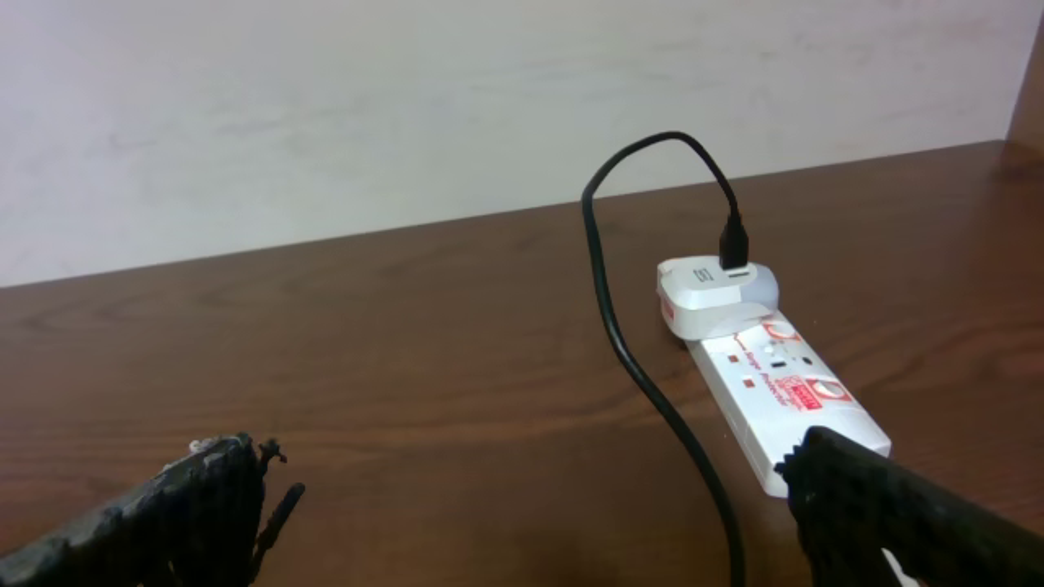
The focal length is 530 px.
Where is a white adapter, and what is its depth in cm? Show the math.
Position in the image: (715, 300)
Edge pixels: (660, 302), (777, 289)
Size in pixels = √((777 − 660)² + (302 − 289)²) = 118 px
Physical size ≈ 7.2 cm
Distance from the camera = focal length × physical size / size in pixels = 530 × 7.2 / 118 = 32.3 cm
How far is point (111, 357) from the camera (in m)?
0.496
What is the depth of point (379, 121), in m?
0.566
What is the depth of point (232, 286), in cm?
58.6
